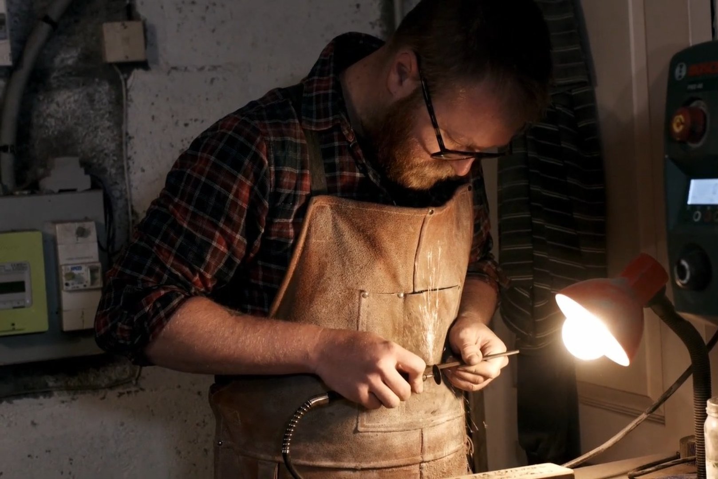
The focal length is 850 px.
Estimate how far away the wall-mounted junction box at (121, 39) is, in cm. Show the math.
Opposite edges: (102, 41), (145, 41)
Physical size ~ 10.3 cm
Apparent size = 145 - 102 = 43 px
Distance = focal length * physical size / apparent size = 850 * 10.3 / 43 = 203.6 cm
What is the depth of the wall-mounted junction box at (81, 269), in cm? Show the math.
Opposite edges: (76, 222), (84, 329)
Physical size ~ 25.5 cm
Apparent size = sqrt((84 - 76)**2 + (329 - 222)**2) = 107 px
Distance = focal length * physical size / apparent size = 850 * 25.5 / 107 = 202.6 cm
